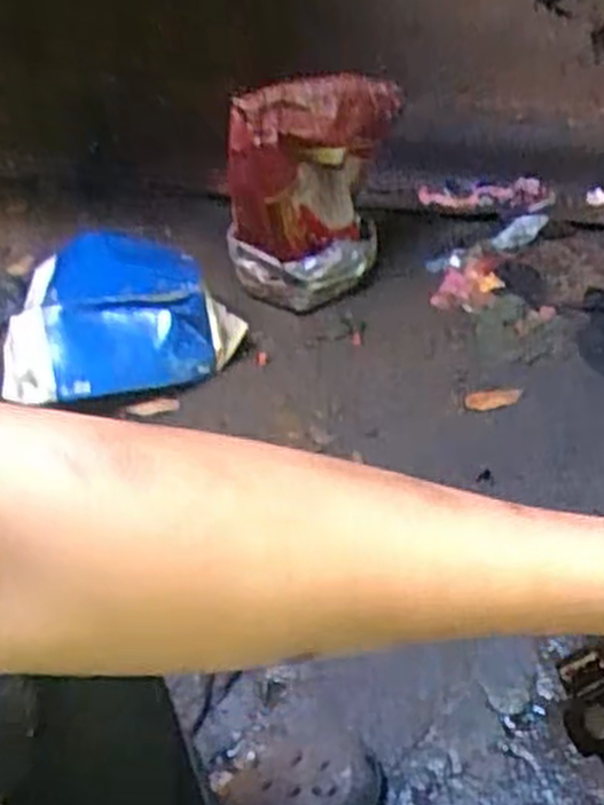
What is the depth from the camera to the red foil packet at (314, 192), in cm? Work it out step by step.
Edges: (311, 76), (311, 311)
Physical span across the view ≈ 32.4 cm
Apparent span = 311 − 76 = 235 px
Focal length ≈ 910 px
Distance from the camera = focal length × physical span / apparent span = 910 × 32.4 / 235 = 125.5 cm
